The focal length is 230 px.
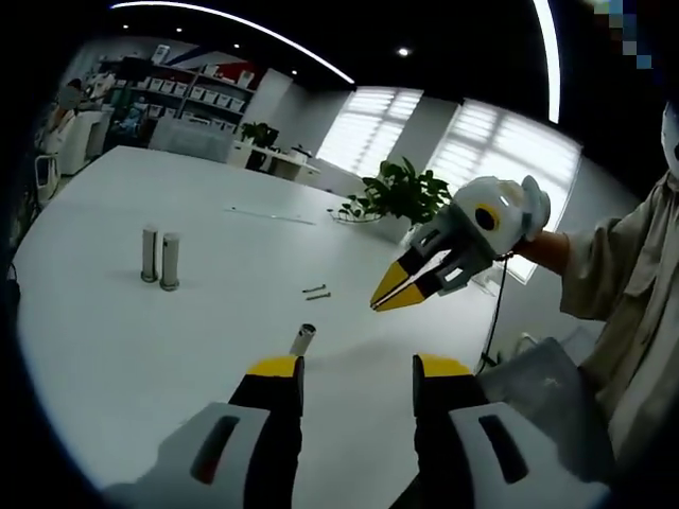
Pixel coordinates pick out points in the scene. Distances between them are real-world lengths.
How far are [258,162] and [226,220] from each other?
3.658 meters

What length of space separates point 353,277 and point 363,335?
6.90 inches

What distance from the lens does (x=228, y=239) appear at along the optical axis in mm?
353

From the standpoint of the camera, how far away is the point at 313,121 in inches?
166.59

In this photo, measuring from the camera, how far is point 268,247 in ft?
1.331

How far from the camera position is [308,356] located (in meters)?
0.229

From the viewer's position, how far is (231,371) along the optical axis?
0.533ft

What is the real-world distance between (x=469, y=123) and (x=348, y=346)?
3.072 m

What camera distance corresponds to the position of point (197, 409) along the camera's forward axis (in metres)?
0.111

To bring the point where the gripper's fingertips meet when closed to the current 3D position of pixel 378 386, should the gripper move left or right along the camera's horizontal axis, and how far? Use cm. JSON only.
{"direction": "right", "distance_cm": 2.4}

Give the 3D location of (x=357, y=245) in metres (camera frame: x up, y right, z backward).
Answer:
(0.040, 0.006, -0.682)

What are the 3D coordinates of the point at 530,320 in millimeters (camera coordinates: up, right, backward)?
(-646, 1826, -1738)

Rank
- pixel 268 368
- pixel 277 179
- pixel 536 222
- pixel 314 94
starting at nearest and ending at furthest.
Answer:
pixel 268 368
pixel 536 222
pixel 277 179
pixel 314 94

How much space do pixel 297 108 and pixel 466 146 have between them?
4262 mm

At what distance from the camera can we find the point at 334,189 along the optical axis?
3.621 metres

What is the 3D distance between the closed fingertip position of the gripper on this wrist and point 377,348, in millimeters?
196

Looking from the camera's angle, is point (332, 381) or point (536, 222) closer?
point (536, 222)

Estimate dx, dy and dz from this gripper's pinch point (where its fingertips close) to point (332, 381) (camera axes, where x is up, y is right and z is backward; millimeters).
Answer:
(-72, -27, -97)

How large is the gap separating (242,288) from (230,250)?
0.098 metres

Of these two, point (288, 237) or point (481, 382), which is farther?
point (288, 237)

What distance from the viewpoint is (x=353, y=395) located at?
207mm

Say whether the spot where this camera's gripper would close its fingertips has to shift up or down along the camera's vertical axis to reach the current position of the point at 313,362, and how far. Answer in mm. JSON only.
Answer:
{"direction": "down", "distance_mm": 55}

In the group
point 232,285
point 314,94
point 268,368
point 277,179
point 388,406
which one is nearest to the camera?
point 268,368

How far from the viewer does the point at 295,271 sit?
14.80 inches

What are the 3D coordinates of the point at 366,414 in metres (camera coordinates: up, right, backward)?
(-0.159, 0.012, -0.189)

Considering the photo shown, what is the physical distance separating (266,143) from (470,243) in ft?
12.226

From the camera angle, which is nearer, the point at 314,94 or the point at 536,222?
the point at 536,222
